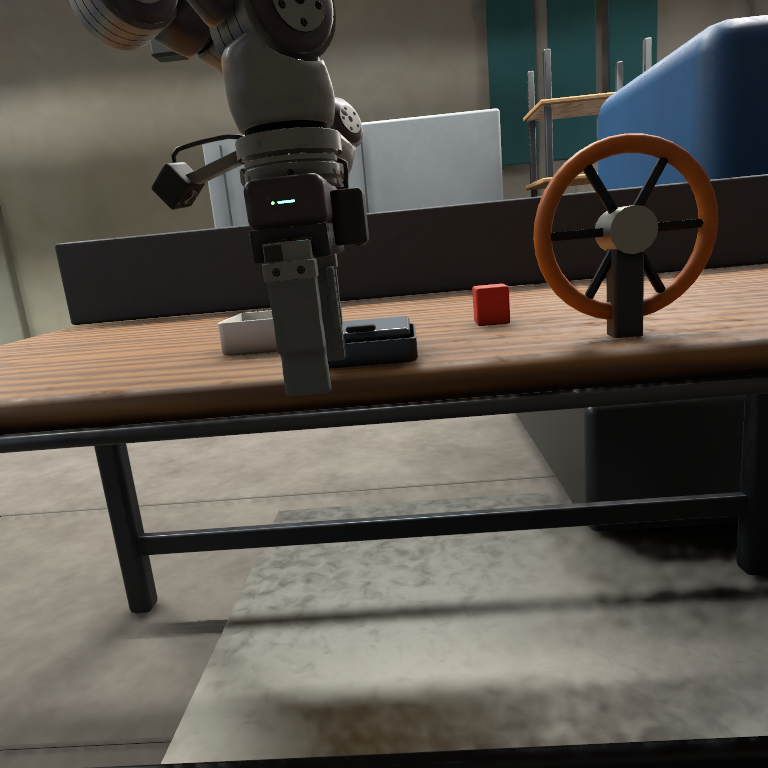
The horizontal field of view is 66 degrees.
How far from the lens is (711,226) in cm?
70.9

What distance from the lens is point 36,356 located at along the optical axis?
107.2 cm

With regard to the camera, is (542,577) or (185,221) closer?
(542,577)

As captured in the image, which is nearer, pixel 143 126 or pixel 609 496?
pixel 609 496

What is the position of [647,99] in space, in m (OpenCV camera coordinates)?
(0.958, -1.034, 2.147)

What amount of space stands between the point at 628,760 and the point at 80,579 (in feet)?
5.78

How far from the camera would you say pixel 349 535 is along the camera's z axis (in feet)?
5.45

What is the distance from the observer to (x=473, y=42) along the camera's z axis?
5.55 metres

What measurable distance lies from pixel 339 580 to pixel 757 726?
108.3 centimetres

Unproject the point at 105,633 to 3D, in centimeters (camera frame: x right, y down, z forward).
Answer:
(-78.3, 70.1, 166.0)

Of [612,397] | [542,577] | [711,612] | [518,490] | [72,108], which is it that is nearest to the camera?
[612,397]

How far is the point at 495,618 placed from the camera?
155.5cm

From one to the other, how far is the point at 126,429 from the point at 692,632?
1.40 m

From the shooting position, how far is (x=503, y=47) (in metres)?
5.43

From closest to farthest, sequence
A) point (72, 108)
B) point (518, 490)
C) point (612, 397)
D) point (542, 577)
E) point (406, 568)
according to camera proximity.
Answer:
point (612, 397)
point (542, 577)
point (406, 568)
point (518, 490)
point (72, 108)

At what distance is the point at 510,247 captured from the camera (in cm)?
152.7

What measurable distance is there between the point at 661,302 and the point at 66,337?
1.23m

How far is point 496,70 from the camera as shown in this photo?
215.52 inches

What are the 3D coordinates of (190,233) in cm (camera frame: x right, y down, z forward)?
(-50.7, -39.4, 154.7)

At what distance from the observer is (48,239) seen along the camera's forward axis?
6121mm

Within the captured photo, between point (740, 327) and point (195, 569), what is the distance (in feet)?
5.79

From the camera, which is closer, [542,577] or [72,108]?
[542,577]

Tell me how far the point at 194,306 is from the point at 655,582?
58.21 inches
